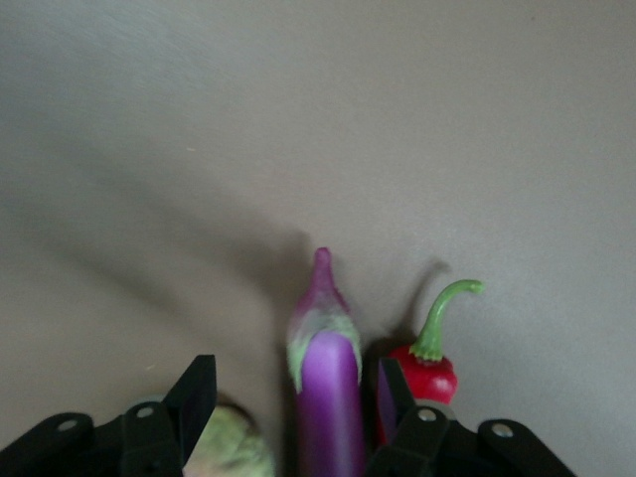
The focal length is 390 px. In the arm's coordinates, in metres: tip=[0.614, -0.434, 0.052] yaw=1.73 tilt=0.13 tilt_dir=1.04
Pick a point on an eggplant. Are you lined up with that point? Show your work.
Eggplant: at (327, 397)
Where the gripper would land: (295, 371)
Error right in the image ≈ 0.013 m
Error up in the image ≈ -0.011 m
Image right, in the arm's axes = (cos(yaw), sin(yaw)) = (cos(1.73), sin(1.73)) = (-0.159, 0.987)
Image up, in the arm's axes = (-sin(yaw), cos(yaw)) = (-0.987, -0.159)
Move = error right × image right + error up × image up = 0.013 × (-0.159, 0.987) + (-0.011) × (-0.987, -0.159) = (0.009, 0.015) m
Target = tip + move = (0.614, -0.434) + (0.009, 0.015) = (0.623, -0.419) m
Length of the move = √(0.009² + 0.015²) = 0.017 m
Lined up (within 0.02 m)? 0.017 < 0.02, so yes
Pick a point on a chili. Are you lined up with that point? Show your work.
Chili: at (429, 372)
Where the gripper would land: (295, 371)
Error right in the image ≈ 0.069 m
Error up in the image ≈ -0.011 m
Image right, in the arm's axes = (cos(yaw), sin(yaw)) = (cos(1.73), sin(1.73)) = (-0.159, 0.987)
Image up, in the arm's axes = (-sin(yaw), cos(yaw)) = (-0.987, -0.159)
Move = error right × image right + error up × image up = 0.069 × (-0.159, 0.987) + (-0.011) × (-0.987, -0.159) = (0.000, 0.070) m
Target = tip + move = (0.614, -0.434) + (0.000, 0.070) = (0.614, -0.364) m
Length of the move = √(0.000² + 0.070²) = 0.070 m
Lined up (within 0.02 m)? 0.070 ≥ 0.02, so no
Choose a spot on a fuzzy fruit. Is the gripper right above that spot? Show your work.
Fuzzy fruit: at (230, 453)
Where the gripper would land: (295, 371)
Error right in the image ≈ -0.035 m
Error up in the image ≈ -0.048 m
Image right, in the arm's axes = (cos(yaw), sin(yaw)) = (cos(1.73), sin(1.73)) = (-0.159, 0.987)
Image up, in the arm's axes = (-sin(yaw), cos(yaw)) = (-0.987, -0.159)
Move = error right × image right + error up × image up = -0.035 × (-0.159, 0.987) + (-0.048) × (-0.987, -0.159) = (0.053, -0.027) m
Target = tip + move = (0.614, -0.434) + (0.053, -0.027) = (0.667, -0.461) m
Length of the move = √(0.053² + (-0.027)²) = 0.059 m
Lined up (within 0.02 m)? 0.059 ≥ 0.02, so no
